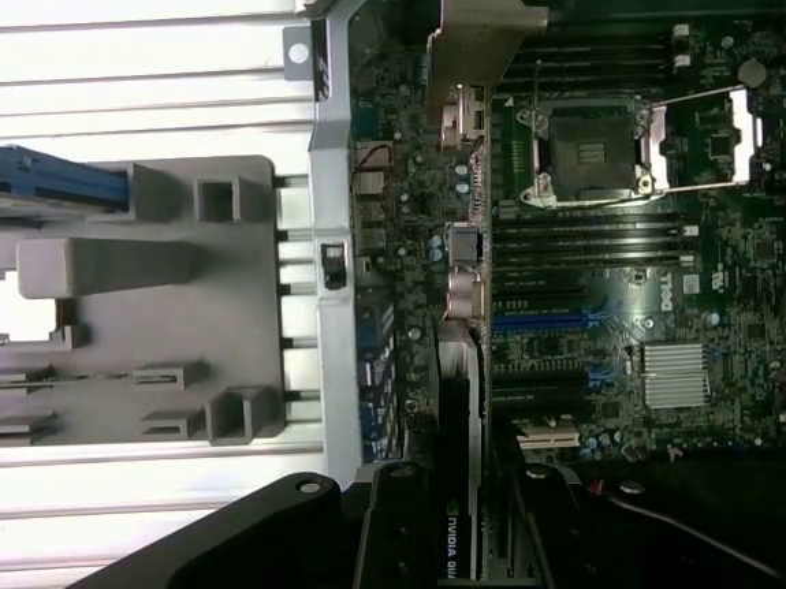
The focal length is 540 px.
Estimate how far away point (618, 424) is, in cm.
38.2
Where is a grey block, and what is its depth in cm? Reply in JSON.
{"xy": [59, 268], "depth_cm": 25.2}
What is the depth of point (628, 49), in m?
0.371
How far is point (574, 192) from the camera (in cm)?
37.5
